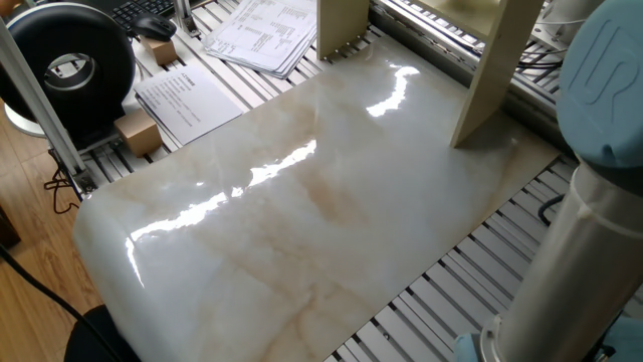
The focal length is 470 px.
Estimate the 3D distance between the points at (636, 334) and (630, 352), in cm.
2.9
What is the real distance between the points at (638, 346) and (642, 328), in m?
0.03
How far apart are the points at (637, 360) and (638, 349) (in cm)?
1.5
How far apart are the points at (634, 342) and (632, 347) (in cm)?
0.8
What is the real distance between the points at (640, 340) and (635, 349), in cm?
1.6
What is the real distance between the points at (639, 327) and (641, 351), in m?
0.03
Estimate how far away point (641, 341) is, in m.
0.55
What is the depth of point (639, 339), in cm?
54.7
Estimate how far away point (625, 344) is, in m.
0.54
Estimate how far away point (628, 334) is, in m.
0.55
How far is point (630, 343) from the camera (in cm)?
54.2
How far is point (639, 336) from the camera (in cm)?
54.9
